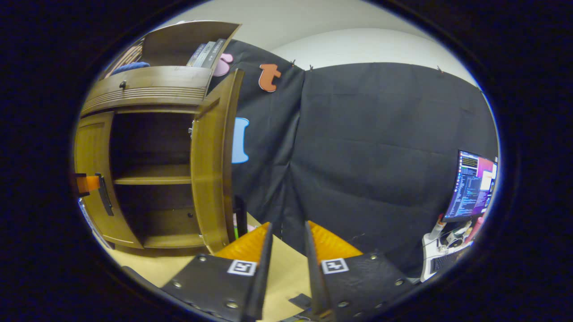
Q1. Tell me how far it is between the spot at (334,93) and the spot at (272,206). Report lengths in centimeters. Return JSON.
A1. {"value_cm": 105.1}

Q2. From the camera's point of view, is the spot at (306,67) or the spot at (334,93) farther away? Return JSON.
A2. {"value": "spot at (306,67)"}

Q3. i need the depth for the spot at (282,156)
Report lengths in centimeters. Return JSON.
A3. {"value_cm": 102.9}

